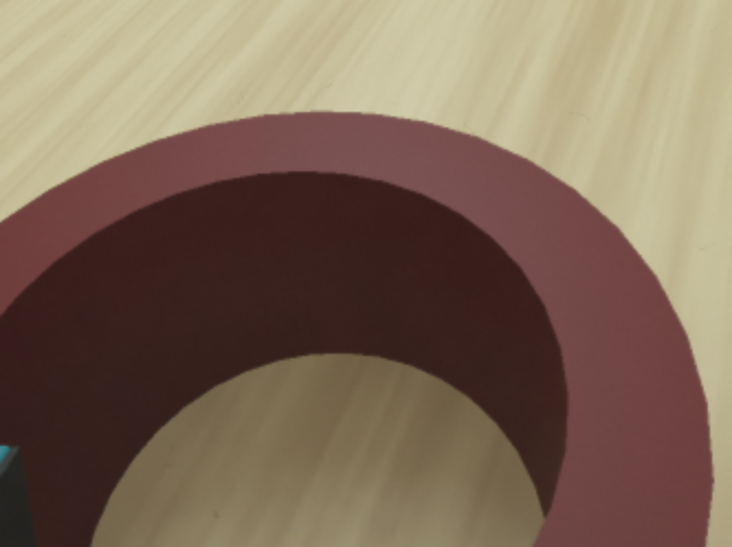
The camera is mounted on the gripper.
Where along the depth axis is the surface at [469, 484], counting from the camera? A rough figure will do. 138 millimetres
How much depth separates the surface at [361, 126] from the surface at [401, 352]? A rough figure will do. 25 millimetres
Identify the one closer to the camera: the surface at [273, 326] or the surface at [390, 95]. The surface at [273, 326]
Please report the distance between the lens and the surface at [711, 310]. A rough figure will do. 154 millimetres
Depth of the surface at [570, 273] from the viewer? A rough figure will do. 103 millimetres
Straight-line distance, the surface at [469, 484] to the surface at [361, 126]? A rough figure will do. 62 millimetres
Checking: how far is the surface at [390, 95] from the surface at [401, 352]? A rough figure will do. 85 millimetres
